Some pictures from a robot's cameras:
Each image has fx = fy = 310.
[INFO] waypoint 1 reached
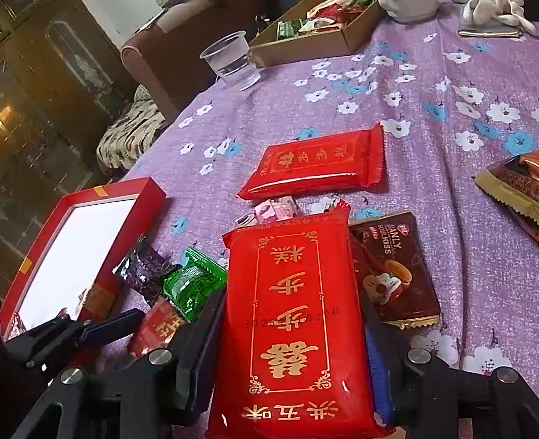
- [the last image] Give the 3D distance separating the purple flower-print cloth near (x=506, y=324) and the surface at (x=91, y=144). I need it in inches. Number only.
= 133.0
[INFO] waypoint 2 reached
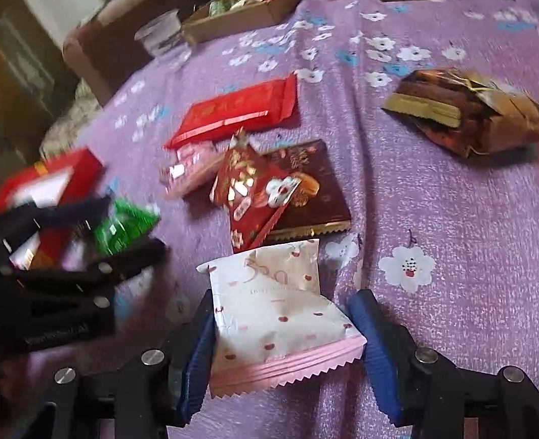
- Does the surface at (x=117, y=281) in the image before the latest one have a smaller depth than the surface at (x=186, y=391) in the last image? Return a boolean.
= False
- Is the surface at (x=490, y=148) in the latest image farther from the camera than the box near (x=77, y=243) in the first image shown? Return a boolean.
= False
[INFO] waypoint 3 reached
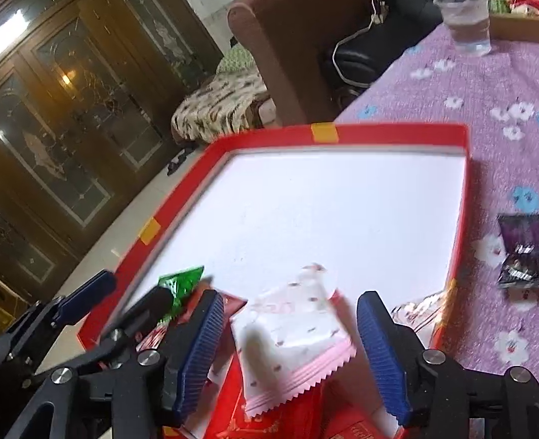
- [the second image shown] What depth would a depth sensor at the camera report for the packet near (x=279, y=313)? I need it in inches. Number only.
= 4.1
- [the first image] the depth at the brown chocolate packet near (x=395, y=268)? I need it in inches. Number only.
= 5.7
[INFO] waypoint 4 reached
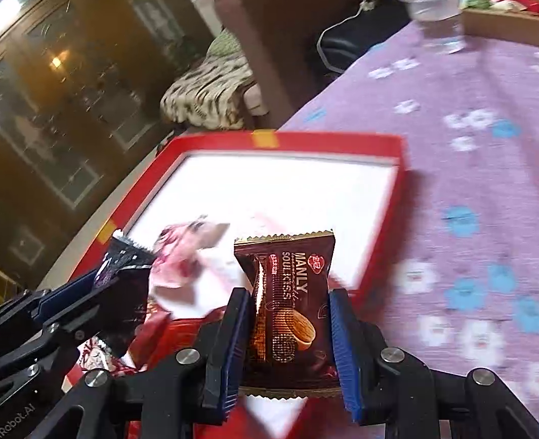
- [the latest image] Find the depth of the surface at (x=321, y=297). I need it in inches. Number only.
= 4.7
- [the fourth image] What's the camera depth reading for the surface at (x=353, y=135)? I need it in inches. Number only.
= 8.3
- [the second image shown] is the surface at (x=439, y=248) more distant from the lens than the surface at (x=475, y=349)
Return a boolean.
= True
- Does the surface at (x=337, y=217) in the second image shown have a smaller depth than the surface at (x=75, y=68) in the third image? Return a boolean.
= True
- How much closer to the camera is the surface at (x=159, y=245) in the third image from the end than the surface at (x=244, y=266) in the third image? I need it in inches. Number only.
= 1.8
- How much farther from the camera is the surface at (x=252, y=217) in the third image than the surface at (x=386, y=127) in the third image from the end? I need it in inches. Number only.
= 3.3
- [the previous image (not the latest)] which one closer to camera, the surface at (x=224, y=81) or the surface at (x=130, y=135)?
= surface at (x=224, y=81)
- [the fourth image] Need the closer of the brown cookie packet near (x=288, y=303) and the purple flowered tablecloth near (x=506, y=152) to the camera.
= brown cookie packet
